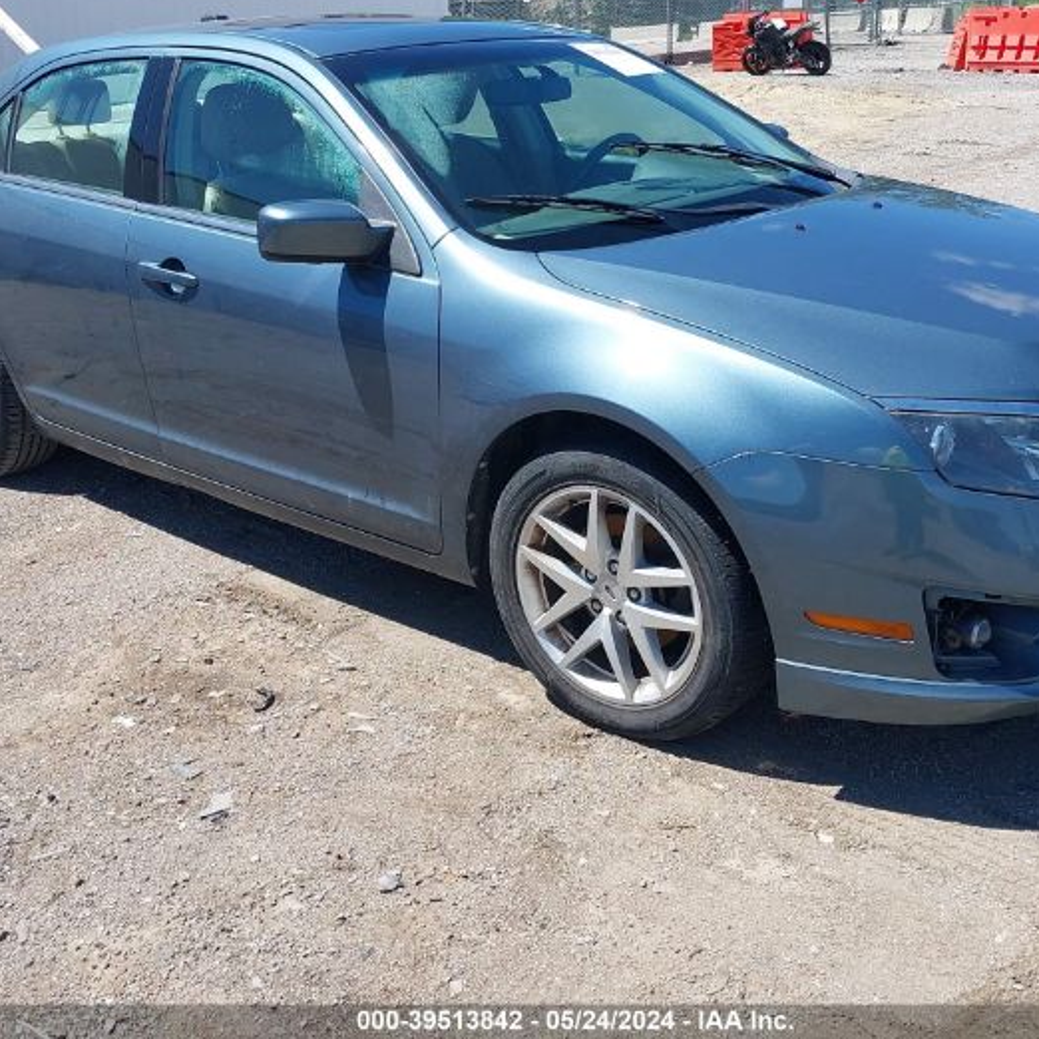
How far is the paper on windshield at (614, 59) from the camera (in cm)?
463.7
